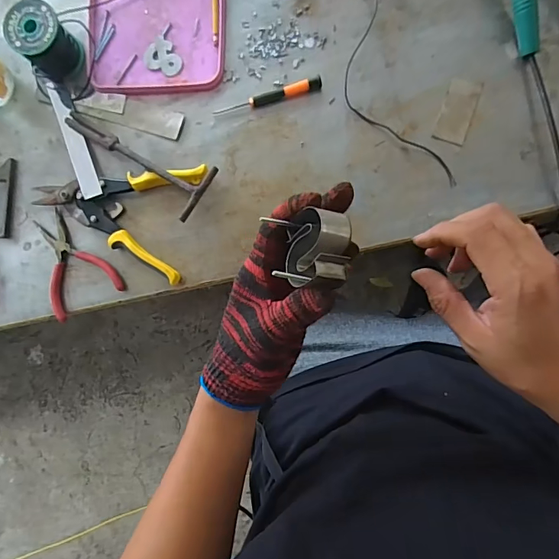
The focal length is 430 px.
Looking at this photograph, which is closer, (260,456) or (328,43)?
(260,456)

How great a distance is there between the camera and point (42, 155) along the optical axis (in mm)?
607

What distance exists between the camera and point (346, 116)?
22.65 inches

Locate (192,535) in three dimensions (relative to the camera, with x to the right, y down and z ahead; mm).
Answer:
(-70, 206, 322)

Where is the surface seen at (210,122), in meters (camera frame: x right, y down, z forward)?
(-0.093, -0.208, 0.590)

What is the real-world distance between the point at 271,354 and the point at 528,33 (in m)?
0.518

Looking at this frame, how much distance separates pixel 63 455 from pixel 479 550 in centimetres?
137.1

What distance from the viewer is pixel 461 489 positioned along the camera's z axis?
0.312m

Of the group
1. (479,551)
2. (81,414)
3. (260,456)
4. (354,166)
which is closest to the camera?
(479,551)

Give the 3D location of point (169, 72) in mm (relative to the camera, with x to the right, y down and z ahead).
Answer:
(-149, -277, 600)

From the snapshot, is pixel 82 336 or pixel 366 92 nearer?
pixel 366 92

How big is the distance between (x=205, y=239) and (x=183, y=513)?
0.346m

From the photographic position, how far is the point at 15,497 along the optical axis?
4.279 feet

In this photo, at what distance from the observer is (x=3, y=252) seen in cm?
59.5

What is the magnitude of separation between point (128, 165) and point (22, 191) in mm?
155

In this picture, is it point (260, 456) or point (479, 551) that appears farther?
point (260, 456)

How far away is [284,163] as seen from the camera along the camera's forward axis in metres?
0.575

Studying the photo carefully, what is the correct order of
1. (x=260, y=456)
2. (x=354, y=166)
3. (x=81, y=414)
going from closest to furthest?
(x=260, y=456)
(x=354, y=166)
(x=81, y=414)

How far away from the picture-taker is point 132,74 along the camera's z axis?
1.977 feet

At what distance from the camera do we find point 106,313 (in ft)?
4.387

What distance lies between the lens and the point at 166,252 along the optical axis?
577 millimetres

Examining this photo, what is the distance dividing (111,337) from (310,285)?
3.926 feet

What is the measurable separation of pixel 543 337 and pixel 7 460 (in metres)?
1.588
